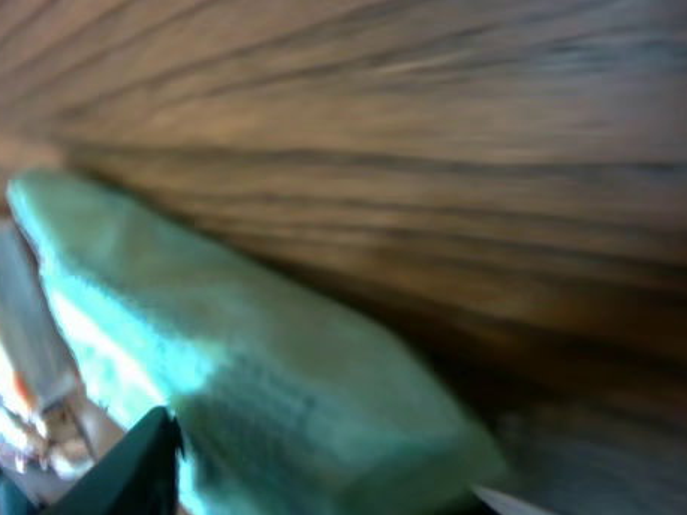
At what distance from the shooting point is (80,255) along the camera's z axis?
0.327 ft

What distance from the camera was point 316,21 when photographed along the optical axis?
0.220 feet

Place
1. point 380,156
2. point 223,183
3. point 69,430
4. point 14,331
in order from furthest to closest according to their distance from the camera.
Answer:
point 69,430, point 14,331, point 223,183, point 380,156

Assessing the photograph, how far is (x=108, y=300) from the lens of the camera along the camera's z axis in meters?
0.094

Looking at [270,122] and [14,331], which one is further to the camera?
[14,331]

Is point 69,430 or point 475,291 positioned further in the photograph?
point 69,430

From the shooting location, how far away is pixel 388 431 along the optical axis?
72 mm

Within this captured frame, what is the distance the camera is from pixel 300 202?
0.083m

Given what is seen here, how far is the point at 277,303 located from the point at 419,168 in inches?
1.36

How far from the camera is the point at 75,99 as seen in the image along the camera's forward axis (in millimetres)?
109

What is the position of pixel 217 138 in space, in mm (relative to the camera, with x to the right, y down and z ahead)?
(-23, -22, 88)

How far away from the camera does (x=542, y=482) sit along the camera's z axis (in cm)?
8.1

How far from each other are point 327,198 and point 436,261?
0.066ft

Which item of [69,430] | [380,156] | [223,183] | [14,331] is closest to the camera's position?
[380,156]

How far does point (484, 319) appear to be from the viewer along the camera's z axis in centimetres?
7.3

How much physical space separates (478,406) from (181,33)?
80 millimetres

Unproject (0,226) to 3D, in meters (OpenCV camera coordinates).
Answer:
(-0.120, -0.011, 0.157)

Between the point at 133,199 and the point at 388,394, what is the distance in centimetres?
7.5

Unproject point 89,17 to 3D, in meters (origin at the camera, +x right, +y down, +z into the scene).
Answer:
(-0.052, -0.049, 0.093)

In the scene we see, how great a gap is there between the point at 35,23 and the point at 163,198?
5.2cm

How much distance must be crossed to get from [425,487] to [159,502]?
0.142 feet

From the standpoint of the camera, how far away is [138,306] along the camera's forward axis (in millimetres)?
90
